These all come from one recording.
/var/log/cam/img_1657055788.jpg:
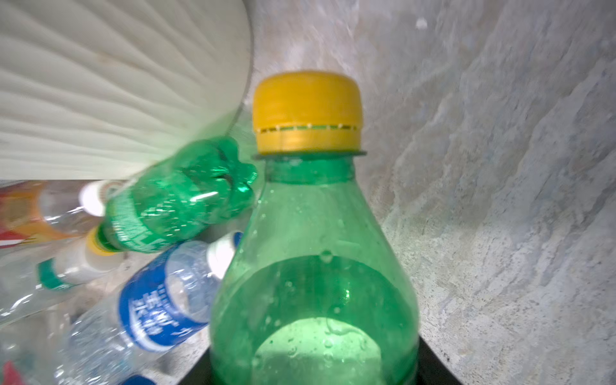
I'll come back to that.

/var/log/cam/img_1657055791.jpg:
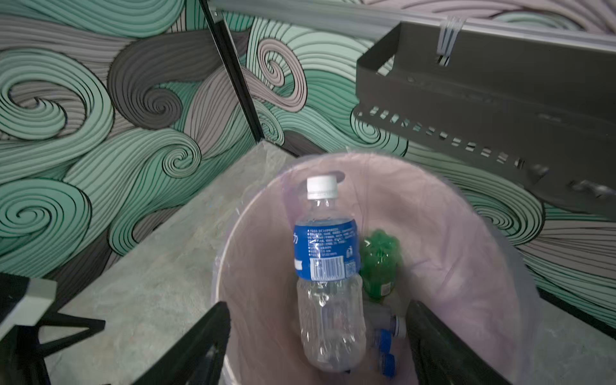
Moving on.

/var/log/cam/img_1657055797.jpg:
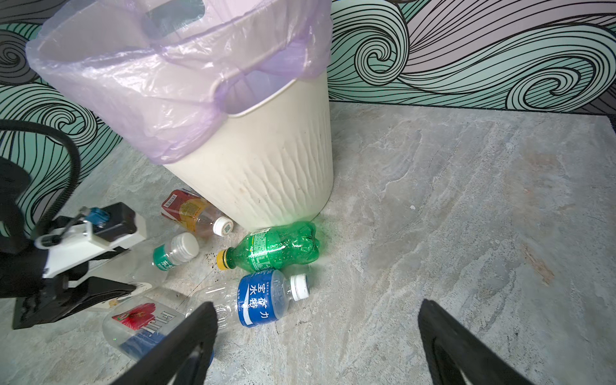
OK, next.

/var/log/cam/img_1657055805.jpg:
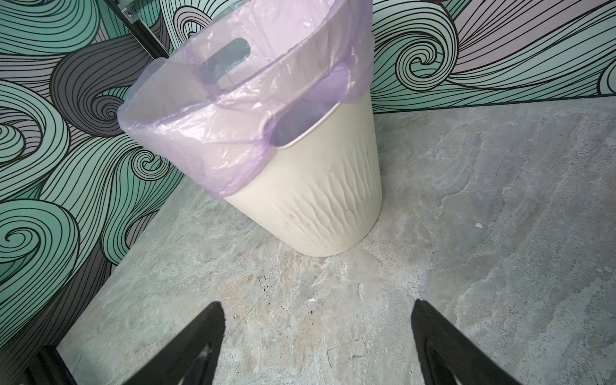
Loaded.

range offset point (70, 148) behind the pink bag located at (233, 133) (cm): 38.5
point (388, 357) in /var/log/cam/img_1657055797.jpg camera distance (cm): 27.3
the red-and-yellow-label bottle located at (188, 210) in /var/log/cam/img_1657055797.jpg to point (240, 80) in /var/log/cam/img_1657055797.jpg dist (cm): 29.3
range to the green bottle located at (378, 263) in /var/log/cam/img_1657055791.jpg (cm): 34.3
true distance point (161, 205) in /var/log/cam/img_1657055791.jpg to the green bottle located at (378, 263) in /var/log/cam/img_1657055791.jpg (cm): 64.7
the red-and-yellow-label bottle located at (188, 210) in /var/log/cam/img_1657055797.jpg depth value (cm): 37.5
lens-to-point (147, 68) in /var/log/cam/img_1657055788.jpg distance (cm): 11.7
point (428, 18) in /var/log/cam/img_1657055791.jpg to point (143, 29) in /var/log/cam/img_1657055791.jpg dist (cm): 55.6
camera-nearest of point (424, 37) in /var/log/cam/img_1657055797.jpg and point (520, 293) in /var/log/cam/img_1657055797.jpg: point (520, 293) in /var/log/cam/img_1657055797.jpg
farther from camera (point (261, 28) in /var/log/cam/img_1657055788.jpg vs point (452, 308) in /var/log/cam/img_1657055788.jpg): point (261, 28) in /var/log/cam/img_1657055788.jpg
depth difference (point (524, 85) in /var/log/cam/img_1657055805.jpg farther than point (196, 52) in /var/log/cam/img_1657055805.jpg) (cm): 9.9
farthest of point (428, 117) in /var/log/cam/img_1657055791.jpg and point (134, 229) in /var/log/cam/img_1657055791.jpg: point (134, 229) in /var/log/cam/img_1657055791.jpg
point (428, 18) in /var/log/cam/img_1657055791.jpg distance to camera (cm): 26.4
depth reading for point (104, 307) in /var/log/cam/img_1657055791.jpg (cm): 50.3
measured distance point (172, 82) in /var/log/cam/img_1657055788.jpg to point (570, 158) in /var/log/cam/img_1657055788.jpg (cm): 26.4
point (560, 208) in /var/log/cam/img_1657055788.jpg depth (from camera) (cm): 14.6
